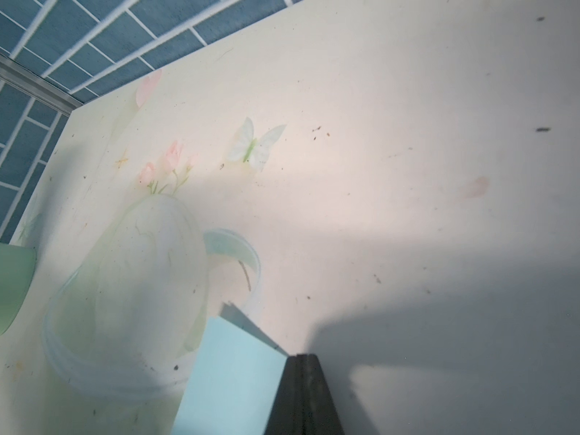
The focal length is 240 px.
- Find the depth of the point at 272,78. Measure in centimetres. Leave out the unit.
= 17.9
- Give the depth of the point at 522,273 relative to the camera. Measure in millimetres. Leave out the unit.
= 75
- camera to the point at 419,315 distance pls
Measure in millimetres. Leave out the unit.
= 85
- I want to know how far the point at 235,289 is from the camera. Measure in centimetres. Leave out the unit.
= 13.3
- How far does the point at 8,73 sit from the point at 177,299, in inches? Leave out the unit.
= 23.8
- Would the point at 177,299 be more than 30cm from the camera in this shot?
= no
